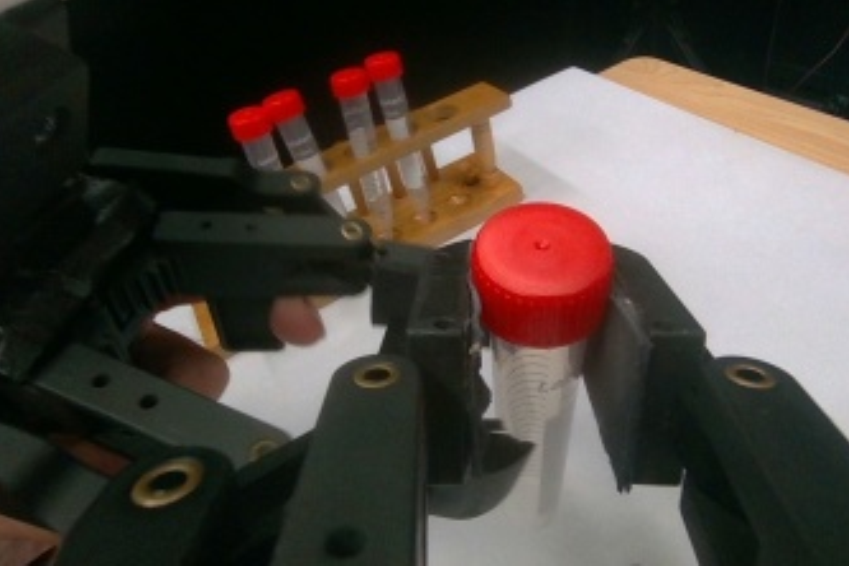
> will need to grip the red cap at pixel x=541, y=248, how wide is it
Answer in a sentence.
Side to side, the width of the red cap at pixel x=541, y=248 is about 1.7 cm.
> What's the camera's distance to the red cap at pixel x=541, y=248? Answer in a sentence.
The image puts the red cap at pixel x=541, y=248 at a depth of 7.1 cm.
